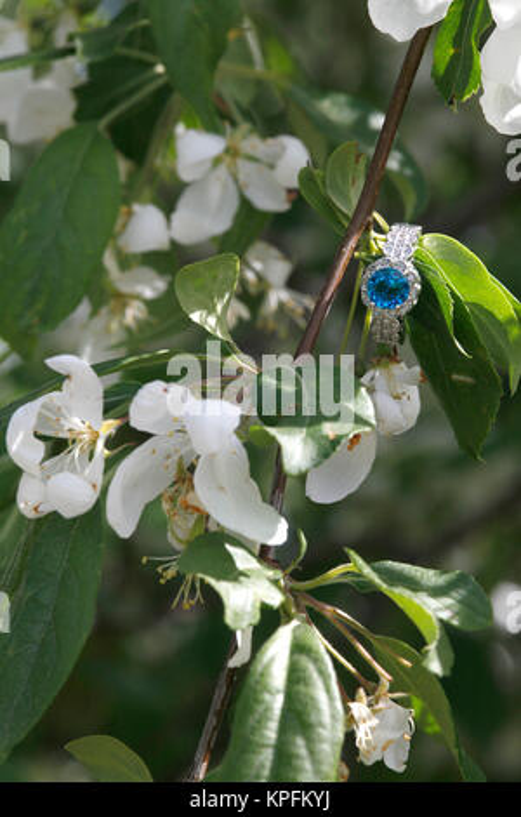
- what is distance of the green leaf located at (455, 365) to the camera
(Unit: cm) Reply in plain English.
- 33.0 centimeters from the camera.
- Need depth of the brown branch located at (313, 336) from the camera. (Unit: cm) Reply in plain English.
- Roughly 31.6 centimeters from the viewpoint.
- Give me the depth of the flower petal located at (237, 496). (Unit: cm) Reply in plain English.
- It's 30.1 centimeters away.
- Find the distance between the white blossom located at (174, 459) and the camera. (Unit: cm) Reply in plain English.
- It's roughly 31.8 centimeters from the lens.
